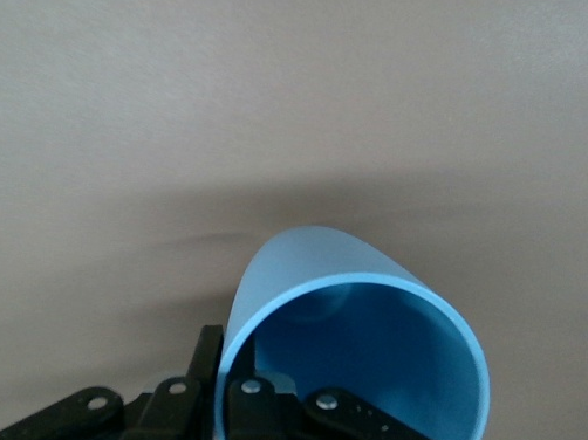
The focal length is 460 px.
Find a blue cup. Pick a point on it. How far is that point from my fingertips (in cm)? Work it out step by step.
Where the fingertips would meet: pixel (225, 353), depth ≈ 16.4 cm
Blue cup: pixel (335, 316), depth ≈ 23.5 cm
Ahead = object depth - fingertip depth = 23.5 - 16.4 = 7.1 cm
Right of the fingertips ≈ 5.3 cm
Down from the fingertips ≈ 0.8 cm
Total distance = sqrt(ahead^2 + right^2 + down^2) = sqrt(7.1^2 + 5.3^2 + 0.8^2) = 8.9 cm
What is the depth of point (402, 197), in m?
0.262
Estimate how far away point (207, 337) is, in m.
0.151
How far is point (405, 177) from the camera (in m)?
0.261
